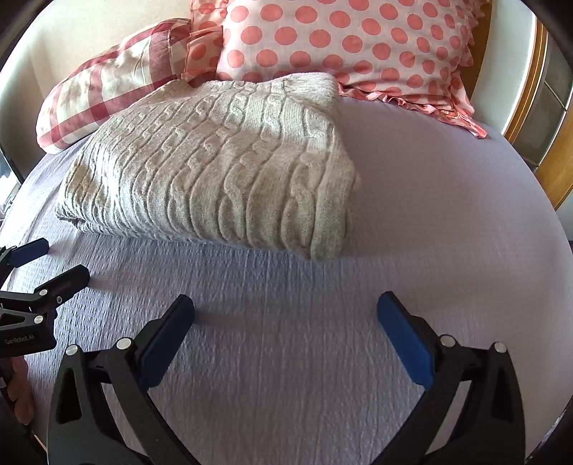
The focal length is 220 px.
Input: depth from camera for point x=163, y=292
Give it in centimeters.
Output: ~11.4cm
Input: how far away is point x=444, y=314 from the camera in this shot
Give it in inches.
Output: ~4.0in
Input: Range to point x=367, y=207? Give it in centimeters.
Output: ~14.9cm
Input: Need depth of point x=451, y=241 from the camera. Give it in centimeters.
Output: ~13.2cm
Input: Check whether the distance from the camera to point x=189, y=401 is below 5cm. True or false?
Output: False
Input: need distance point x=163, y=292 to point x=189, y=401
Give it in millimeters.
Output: ~65mm
